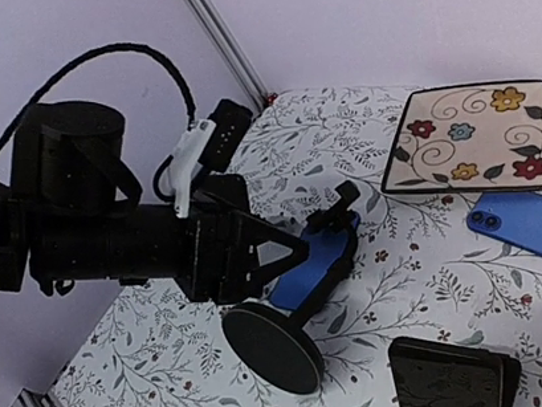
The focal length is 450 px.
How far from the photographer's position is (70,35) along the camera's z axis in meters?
0.66

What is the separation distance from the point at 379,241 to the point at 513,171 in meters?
0.18

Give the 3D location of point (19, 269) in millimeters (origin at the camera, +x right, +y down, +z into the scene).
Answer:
(-170, 42, 270)

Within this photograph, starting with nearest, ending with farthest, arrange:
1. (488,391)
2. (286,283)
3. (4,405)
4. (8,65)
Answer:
(488,391) < (286,283) < (8,65) < (4,405)

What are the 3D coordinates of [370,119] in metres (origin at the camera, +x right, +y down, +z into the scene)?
(0.155, -0.132, 0.690)

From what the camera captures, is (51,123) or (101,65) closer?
(51,123)

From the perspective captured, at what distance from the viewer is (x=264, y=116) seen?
0.87 m

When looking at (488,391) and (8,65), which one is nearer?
(488,391)

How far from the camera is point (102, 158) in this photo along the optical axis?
25.7cm

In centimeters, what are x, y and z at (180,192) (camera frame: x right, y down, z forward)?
(-6.4, -0.8, 31.7)

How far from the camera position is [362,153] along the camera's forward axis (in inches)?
25.18

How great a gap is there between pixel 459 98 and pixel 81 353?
27.17 inches

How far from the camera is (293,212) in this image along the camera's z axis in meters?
0.62

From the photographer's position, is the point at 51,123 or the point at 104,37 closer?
the point at 51,123

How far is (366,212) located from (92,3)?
0.56 metres

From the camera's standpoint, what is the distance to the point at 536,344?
0.34 meters

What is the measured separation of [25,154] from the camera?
0.25 metres

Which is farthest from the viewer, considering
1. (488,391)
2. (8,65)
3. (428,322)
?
(8,65)

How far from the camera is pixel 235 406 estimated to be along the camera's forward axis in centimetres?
45.1

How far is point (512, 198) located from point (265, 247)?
0.943 ft

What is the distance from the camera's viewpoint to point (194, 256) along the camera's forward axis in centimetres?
30.9

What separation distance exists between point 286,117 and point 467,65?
0.34 metres

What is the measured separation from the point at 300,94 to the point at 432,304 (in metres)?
0.54
